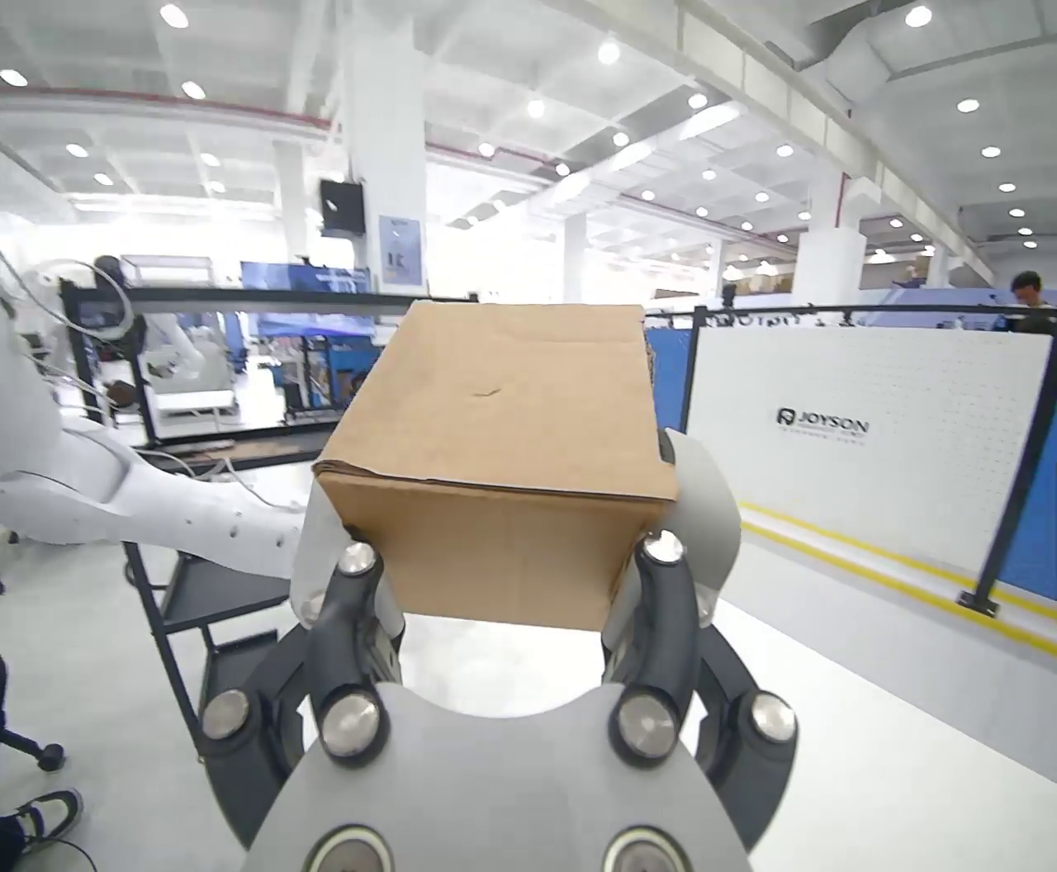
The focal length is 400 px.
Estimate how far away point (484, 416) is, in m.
0.097
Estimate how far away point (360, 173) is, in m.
2.626
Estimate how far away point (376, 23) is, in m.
2.458
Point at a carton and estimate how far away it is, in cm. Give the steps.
Pixel: (496, 461)
Edges: (317, 462), (675, 469)
Size in pixels = √((675 − 317)² + (469 − 462)²) = 358 px
Actual size ≈ 7.8 cm
Distance = focal length × actual size / size in pixels = 400 × 7.8 / 358 = 8.7 cm
